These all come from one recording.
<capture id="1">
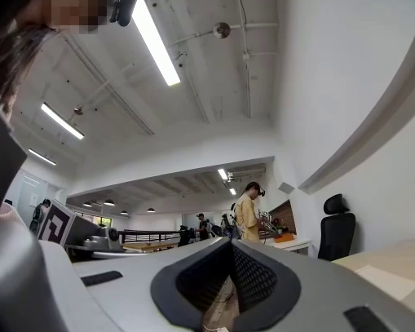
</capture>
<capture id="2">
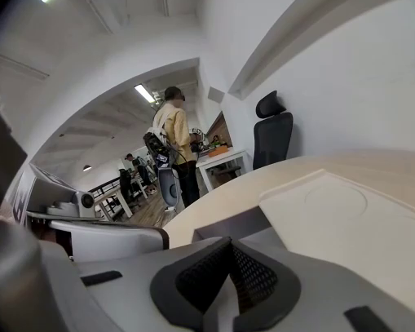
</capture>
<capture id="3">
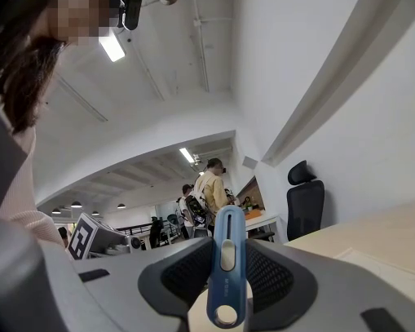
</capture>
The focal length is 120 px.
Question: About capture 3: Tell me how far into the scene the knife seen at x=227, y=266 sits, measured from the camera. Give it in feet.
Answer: Approx. 0.3 ft.

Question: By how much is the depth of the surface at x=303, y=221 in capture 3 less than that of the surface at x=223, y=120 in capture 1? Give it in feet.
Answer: 6.4 ft.

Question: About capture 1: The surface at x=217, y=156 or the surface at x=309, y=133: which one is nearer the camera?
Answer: The surface at x=309, y=133.

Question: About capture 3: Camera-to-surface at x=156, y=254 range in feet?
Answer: Approx. 0.2 ft.

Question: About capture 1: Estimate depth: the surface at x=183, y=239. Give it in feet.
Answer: Approx. 10.1 ft.

